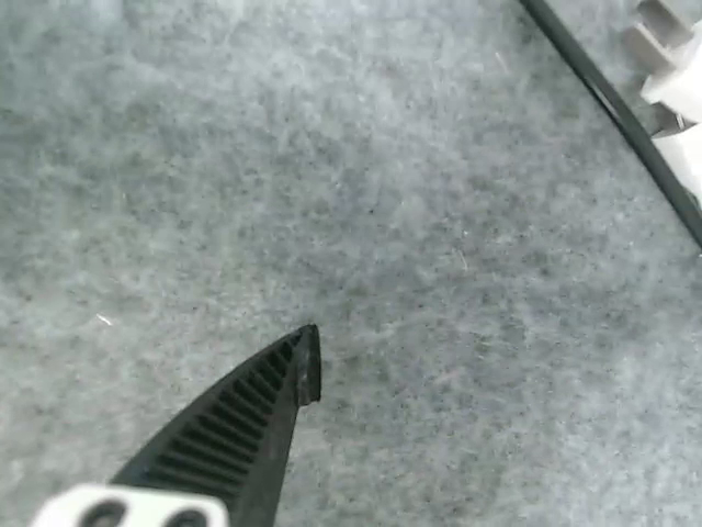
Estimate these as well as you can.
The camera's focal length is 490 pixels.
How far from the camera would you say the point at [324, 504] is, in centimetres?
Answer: 13.6 cm.
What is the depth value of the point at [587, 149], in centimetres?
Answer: 14.4 cm.
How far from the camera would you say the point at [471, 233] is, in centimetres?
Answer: 13.9 cm.
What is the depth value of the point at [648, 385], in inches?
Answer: 6.0 in.
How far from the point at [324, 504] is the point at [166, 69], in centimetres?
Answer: 12.1 cm.
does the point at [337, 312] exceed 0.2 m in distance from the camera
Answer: No.
